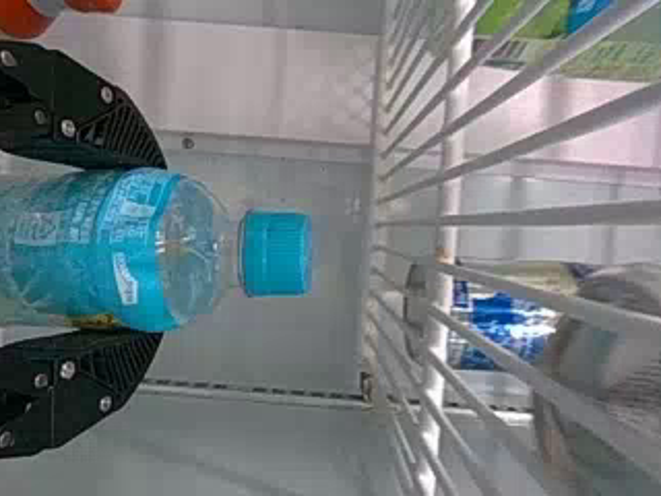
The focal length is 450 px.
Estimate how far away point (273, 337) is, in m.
0.353
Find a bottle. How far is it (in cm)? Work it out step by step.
Location: (108, 249)
Edges: (123, 172), (123, 325)
Size in pixels = 325 - 172 = 153 px
Actual size ≈ 5.5 cm
Depth = focal length * actual size / size in pixels = 450 * 5.5 / 153 = 16.2 cm
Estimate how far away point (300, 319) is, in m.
0.353
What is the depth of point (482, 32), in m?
0.187
